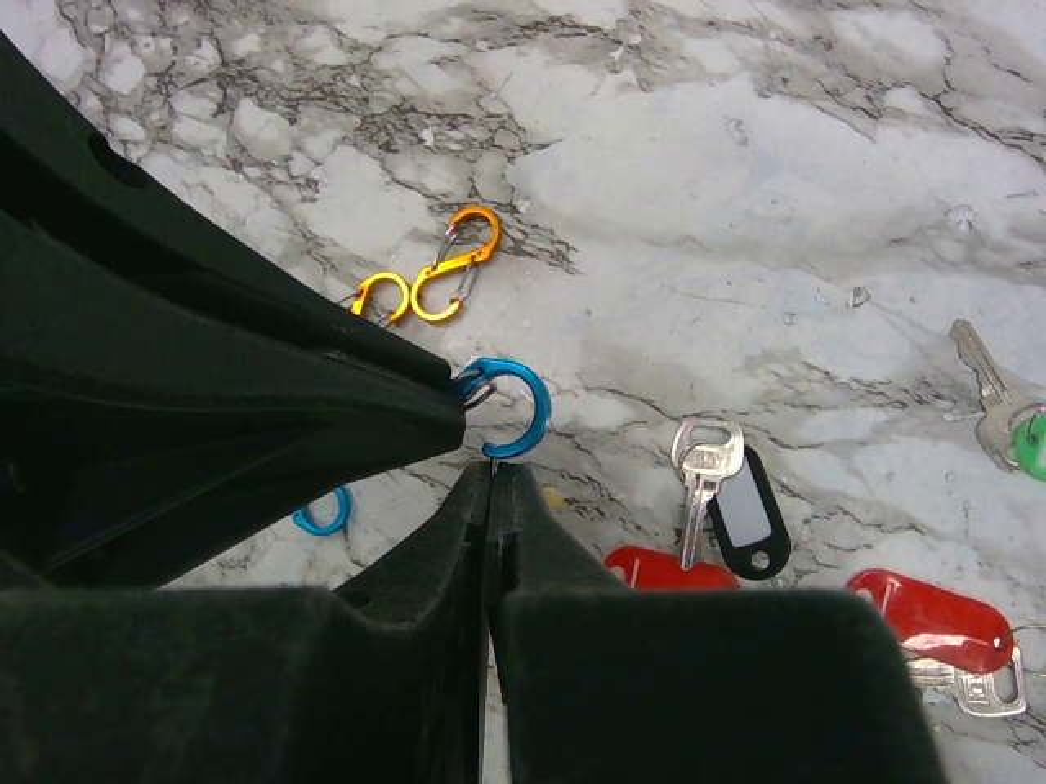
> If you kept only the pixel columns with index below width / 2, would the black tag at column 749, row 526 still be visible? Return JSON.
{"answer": "no"}
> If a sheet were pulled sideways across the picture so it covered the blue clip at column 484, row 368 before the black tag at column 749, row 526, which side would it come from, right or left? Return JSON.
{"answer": "left"}
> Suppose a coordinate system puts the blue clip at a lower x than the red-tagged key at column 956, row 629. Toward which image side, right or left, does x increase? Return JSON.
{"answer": "right"}
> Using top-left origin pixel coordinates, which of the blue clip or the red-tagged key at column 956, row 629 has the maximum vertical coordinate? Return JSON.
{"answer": "the red-tagged key"}
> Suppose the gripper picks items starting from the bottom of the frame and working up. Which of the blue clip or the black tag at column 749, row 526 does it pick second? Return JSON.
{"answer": "the blue clip"}
